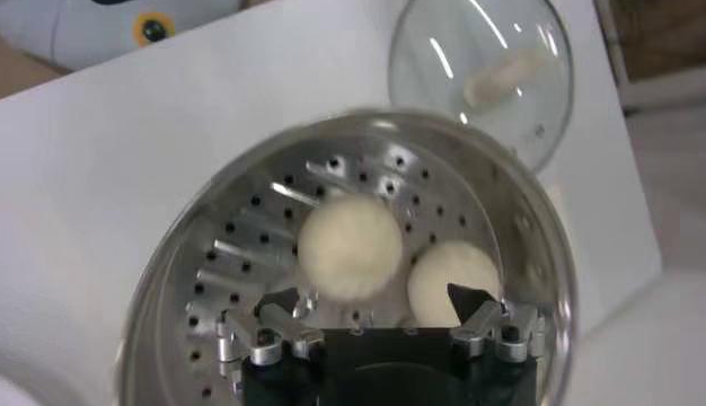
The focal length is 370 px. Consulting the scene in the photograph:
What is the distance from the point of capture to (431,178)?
0.996 ft

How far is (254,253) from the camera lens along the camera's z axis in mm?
261

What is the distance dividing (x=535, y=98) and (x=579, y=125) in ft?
0.296

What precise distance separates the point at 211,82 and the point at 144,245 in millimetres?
178

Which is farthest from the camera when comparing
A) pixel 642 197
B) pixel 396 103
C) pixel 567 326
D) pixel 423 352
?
pixel 642 197

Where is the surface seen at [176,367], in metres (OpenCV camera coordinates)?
(-0.117, 0.109, 0.244)

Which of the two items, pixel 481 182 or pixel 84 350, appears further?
pixel 84 350

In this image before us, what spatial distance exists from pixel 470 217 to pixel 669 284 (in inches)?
20.49

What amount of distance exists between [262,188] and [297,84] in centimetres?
19.5

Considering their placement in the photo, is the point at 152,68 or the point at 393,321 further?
the point at 152,68

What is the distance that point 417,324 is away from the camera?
30.5cm

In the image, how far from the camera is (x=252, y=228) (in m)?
0.260

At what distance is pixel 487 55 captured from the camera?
0.483 m

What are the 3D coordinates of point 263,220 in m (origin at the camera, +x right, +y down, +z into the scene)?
(-0.063, 0.012, 0.262)

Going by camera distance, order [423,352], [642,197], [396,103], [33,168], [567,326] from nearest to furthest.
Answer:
[423,352] → [567,326] → [33,168] → [396,103] → [642,197]

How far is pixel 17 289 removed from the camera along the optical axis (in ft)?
1.123

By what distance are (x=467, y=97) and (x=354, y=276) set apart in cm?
31.7

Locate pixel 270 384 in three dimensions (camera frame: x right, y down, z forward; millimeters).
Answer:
(-30, 65, 132)

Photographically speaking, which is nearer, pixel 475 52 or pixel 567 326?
pixel 567 326

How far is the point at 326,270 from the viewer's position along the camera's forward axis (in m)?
0.243

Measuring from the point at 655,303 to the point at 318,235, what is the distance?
617 mm

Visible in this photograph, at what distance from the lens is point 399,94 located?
44.7cm

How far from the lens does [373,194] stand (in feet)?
0.952
